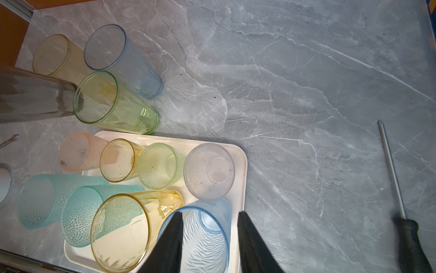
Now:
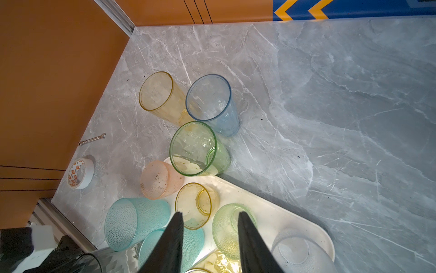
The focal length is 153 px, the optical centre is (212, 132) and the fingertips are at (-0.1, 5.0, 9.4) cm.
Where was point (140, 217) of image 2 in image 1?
[57, 188]
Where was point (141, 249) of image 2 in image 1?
[62, 216]
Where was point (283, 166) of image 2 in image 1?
[204, 109]
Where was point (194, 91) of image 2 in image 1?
[91, 44]
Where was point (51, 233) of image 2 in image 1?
out of view
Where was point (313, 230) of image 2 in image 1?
[232, 151]
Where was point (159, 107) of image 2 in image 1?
[57, 70]
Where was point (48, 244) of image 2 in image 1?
out of view
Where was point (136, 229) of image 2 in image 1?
[53, 199]
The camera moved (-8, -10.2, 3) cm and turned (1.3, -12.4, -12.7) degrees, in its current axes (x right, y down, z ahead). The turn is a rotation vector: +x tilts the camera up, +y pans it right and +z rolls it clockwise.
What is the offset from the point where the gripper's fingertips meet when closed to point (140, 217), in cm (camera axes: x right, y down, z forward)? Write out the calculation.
In image 1: (57, 188)
Lens distortion: small
Without the rotation = (57, 188) rotated by (-1.3, 12.4, 12.7) degrees = (105, 156)
Disparity in y = 156 - 217 = -61 px
Pixels from centre = 156 - 132 = 24 px
Depth = (focal length × move down - pixels from centre × move ahead) / disparity = (153 × (-10.2) - 24 × 3) / (-61) = (-1560.6 - 72) / (-61) = -1632.6 / (-61) = 26.8 cm
Right of the camera ≈ -12.6 cm
Down from the camera ≈ 14.0 cm
From the fingertips = (right, down, depth) - fingertips = (-12.6, 14.0, 26.8) - (-0.1, 5.0, 9.4) = (-12.5, 9.0, 17.4) cm
If I closed now, would that point be between the fingertips? no
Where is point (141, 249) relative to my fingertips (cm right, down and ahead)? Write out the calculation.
In image 1: (62, 216)
Lens distortion: small
Without the rotation = (62, 216) rotated by (-1.3, 12.4, 12.7) degrees = (103, 180)
Disparity in y = 180 - 249 = -69 px
Pixels from centre = 180 - 132 = 48 px
Depth = (focal length × move down - pixels from centre × move ahead) / disparity = (153 × (-10.2) - 48 × 3) / (-69) = (-1560.6 - 144) / (-69) = -1704.6 / (-69) = 24.7 cm
Right of the camera ≈ -11.4 cm
Down from the camera ≈ 17.7 cm
From the fingertips = (right, down, depth) - fingertips = (-11.4, 17.7, 24.7) - (-0.1, 5.0, 9.4) = (-11.3, 12.7, 15.3) cm
If I closed now, would that point be between the fingertips? no
